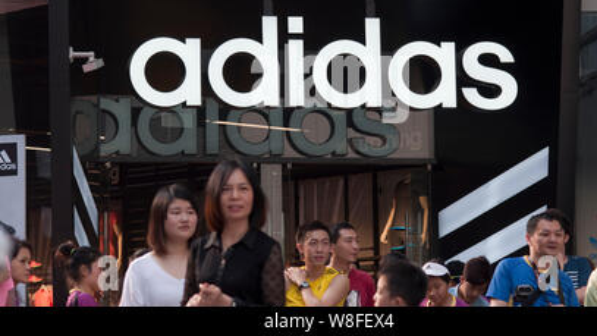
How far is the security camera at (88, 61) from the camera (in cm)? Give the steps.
Opposite edges: (68, 57), (104, 65)
Actual span ≈ 37.4 cm
Span in the image = √((104 − 68)² + (65 − 57)²) = 37 px
Focal length ≈ 2150 px
Depth = focal length × actual span / span in the image = 2150 × 37.4 / 37 = 2173.2 cm
